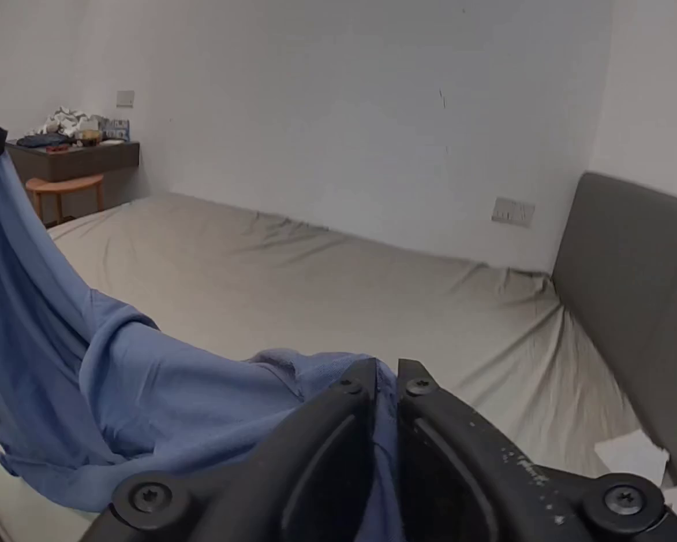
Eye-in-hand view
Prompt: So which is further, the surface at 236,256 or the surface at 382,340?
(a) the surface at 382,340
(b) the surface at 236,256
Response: (b)

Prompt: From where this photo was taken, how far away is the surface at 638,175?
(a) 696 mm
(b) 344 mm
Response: (a)

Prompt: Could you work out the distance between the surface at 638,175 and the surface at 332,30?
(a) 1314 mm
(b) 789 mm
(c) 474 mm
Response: (a)

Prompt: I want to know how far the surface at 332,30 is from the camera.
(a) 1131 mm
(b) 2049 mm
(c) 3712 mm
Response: (a)

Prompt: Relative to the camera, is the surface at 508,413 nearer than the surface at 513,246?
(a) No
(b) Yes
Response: (b)

